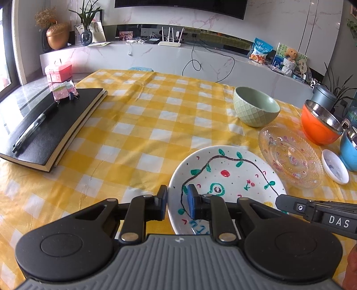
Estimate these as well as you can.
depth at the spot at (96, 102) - 11.3 inches
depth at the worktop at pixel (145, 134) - 10.0 inches
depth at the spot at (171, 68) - 54.2 inches
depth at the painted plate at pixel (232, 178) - 7.5 inches
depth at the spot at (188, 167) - 7.3 inches
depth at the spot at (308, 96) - 51.3 inches
